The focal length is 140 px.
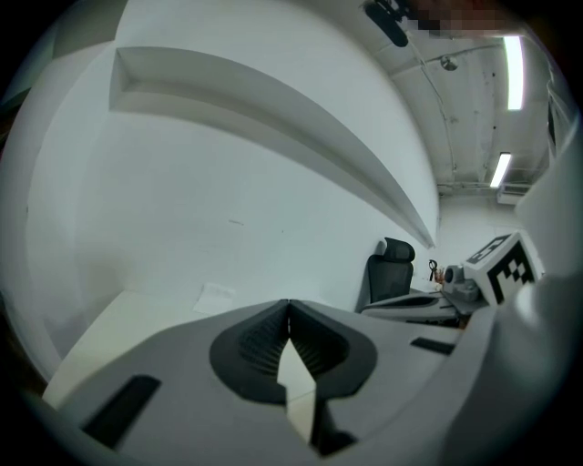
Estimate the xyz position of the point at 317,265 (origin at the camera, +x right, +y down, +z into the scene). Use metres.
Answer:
(0.118, 0.147, 0.611)

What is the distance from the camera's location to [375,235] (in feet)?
2.858

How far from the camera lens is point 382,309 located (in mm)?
122

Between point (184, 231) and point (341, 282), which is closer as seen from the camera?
point (184, 231)

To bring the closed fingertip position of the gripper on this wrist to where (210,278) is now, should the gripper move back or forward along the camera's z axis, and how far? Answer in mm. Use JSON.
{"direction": "forward", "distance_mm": 280}

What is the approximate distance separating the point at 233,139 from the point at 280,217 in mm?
310

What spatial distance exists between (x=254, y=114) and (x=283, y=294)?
700 mm

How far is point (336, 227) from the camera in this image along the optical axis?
0.649 m

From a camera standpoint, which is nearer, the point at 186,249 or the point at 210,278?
the point at 186,249

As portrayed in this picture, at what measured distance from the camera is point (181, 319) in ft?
0.879

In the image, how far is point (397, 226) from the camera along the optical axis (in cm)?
109.9

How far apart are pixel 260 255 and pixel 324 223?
1.029 feet

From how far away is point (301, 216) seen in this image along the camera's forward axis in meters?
0.538

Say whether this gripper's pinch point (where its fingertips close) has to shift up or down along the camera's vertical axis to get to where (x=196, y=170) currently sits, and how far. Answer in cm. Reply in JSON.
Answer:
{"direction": "up", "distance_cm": 23.7}

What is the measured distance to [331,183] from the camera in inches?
23.75

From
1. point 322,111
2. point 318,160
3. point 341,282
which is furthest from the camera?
point 341,282

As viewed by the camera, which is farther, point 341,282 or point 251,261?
point 341,282

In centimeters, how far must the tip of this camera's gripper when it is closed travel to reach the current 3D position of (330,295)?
67.1

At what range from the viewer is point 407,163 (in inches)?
32.80

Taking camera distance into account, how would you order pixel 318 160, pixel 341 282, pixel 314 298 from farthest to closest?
1. pixel 341 282
2. pixel 314 298
3. pixel 318 160

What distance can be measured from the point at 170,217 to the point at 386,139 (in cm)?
106.0

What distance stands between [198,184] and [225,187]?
0.082m

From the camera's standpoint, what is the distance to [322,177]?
575 mm

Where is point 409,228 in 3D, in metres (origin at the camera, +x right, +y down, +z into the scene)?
(1.414, -0.051, 1.353)

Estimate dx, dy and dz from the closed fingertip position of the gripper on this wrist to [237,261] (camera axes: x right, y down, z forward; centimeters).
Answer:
(-18.6, 4.1, 32.0)

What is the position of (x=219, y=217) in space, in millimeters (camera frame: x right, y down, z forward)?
(-217, -49, 389)

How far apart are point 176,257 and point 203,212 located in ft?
0.516
